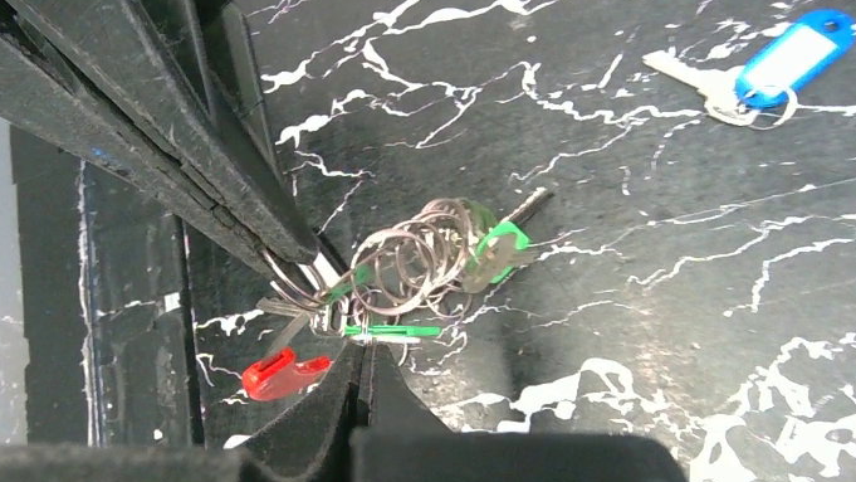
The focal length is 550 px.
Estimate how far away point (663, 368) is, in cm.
22.5
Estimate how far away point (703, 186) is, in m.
0.229
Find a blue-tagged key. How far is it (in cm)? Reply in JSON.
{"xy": [816, 39], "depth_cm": 21.8}
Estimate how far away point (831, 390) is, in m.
0.206
